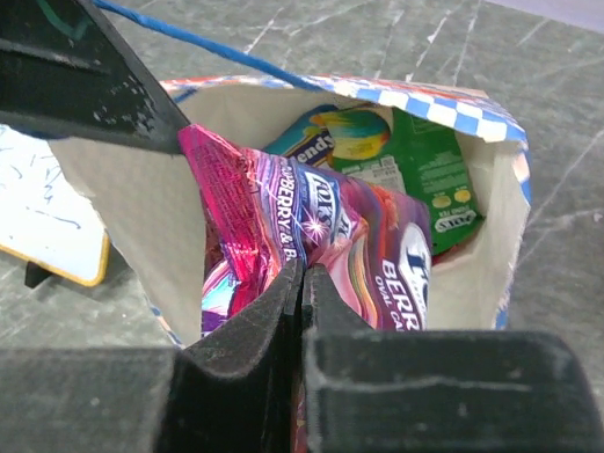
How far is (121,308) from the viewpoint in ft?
1.693

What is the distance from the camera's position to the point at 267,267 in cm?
15.7

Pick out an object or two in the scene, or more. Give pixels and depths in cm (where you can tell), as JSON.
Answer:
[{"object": "pink packet", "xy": [339, 231], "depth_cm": 17.2}, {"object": "bag", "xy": [130, 207]}]

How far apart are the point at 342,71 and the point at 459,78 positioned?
0.151 meters

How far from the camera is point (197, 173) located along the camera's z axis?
0.157 m

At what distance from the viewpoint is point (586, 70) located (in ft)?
1.768

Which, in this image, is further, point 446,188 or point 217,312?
point 446,188

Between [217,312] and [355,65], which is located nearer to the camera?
[217,312]

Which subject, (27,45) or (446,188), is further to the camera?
(446,188)

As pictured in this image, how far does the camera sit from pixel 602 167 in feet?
1.605

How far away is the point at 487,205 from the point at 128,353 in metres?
0.441

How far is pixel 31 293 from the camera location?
1.776 feet

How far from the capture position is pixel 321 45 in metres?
0.618

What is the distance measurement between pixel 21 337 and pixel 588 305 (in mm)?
604

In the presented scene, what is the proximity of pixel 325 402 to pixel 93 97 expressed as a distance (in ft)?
0.514

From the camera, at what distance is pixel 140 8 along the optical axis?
0.701 meters

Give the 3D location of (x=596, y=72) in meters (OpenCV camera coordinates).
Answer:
(0.363, -0.190, 0.535)

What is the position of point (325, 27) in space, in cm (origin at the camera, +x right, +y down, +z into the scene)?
(3.2, -27.9, 62.9)
